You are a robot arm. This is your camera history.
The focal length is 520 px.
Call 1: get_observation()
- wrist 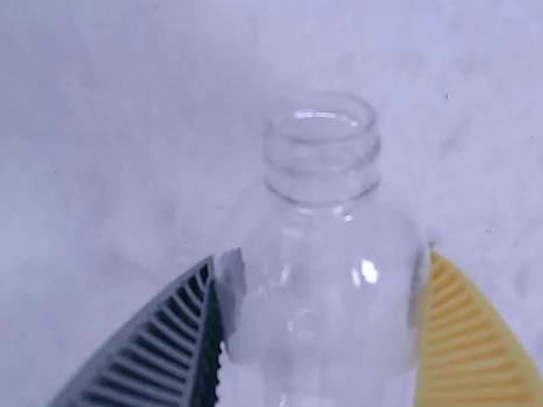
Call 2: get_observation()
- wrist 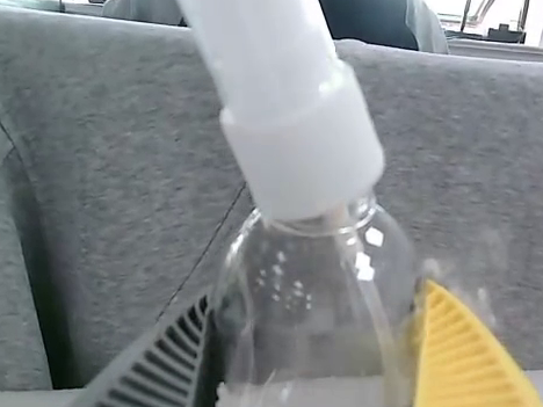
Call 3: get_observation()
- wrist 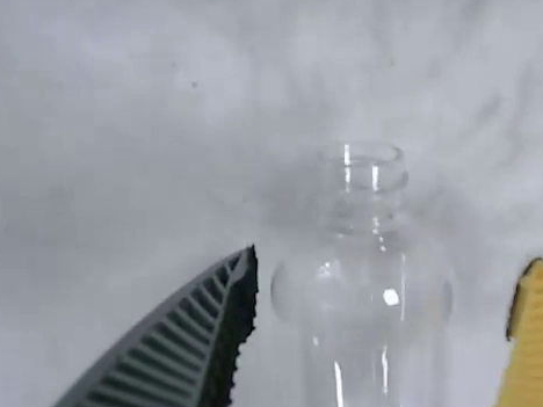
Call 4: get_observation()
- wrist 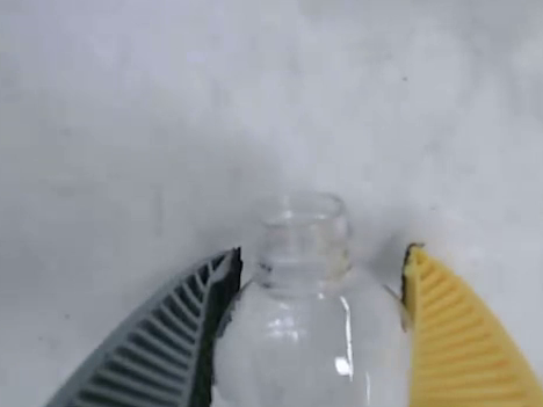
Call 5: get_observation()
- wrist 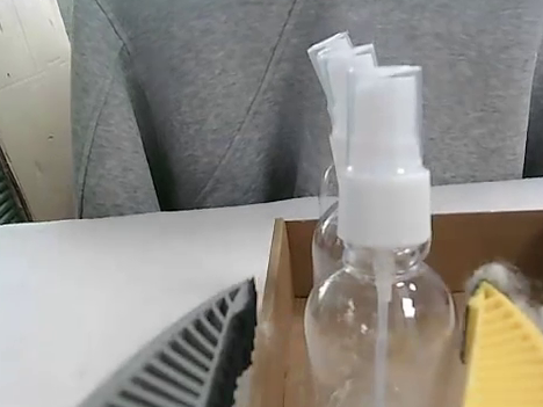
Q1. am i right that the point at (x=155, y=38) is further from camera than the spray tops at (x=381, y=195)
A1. Yes.

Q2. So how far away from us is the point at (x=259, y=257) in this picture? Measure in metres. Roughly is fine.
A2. 0.37

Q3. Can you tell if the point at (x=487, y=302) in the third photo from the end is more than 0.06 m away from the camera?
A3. Yes.

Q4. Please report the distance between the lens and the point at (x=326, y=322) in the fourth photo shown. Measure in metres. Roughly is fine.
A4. 0.13

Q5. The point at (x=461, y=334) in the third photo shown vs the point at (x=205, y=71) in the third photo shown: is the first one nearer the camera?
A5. No.

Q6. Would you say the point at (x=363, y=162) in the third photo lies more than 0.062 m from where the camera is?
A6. Yes.

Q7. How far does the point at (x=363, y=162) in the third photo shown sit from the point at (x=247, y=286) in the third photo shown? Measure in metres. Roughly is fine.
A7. 0.04

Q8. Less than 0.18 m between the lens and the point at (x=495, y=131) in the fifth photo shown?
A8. No.

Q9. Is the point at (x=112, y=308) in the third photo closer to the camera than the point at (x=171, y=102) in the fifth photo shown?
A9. Yes.

